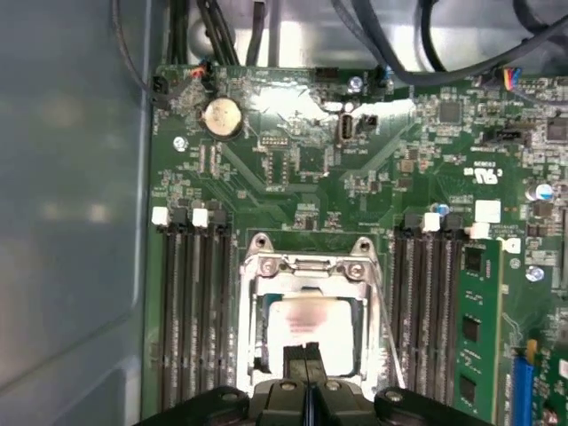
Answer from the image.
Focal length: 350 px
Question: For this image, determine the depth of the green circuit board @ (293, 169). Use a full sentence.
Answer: From the lens, the green circuit board @ (293, 169) is about 191 mm away.

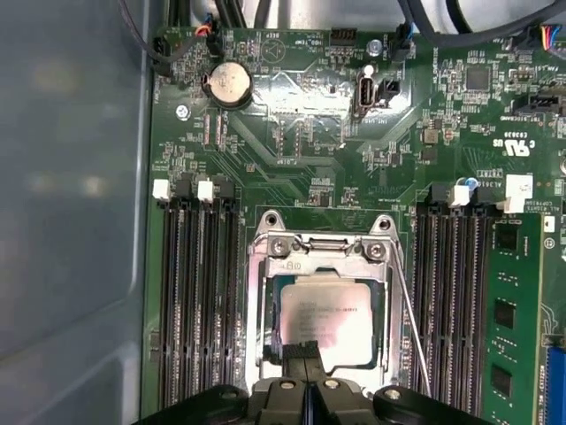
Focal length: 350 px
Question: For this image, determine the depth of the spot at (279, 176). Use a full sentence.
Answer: From the lens, the spot at (279, 176) is about 175 mm away.

